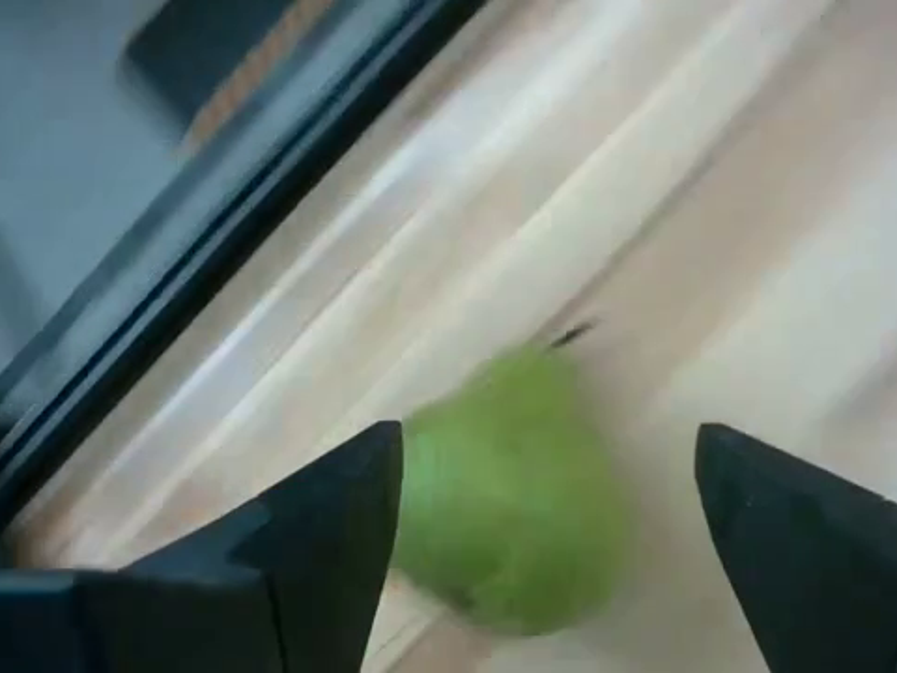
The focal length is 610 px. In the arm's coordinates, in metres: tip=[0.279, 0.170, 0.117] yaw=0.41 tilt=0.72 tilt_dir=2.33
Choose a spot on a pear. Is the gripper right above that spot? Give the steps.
Pear: pixel (511, 496)
Going straight down, the gripper lands at: (619, 490)
Offset right in the picture ~ -0.026 m
Offset up in the picture ~ -0.004 m
Picture right, in the arm's axes = (cos(yaw), sin(yaw)) = (cos(0.41), sin(0.41)) = (0.917, 0.399)
Picture up, in the arm's axes = (-sin(yaw), cos(yaw)) = (-0.399, 0.917)
Move = offset right * picture right + offset up * picture up = -0.026 * (0.917, 0.399) + (-0.004) * (-0.399, 0.917) = (-0.022, -0.014) m
New position = tip + move = (0.279, 0.170) + (-0.022, -0.014) = (0.257, 0.156) m
Length of the move = sqrt((-0.022)**2 + (-0.014)**2) = 0.026 m
Lined up (within 0.02 m)? 0.026 >= 0.02, so no
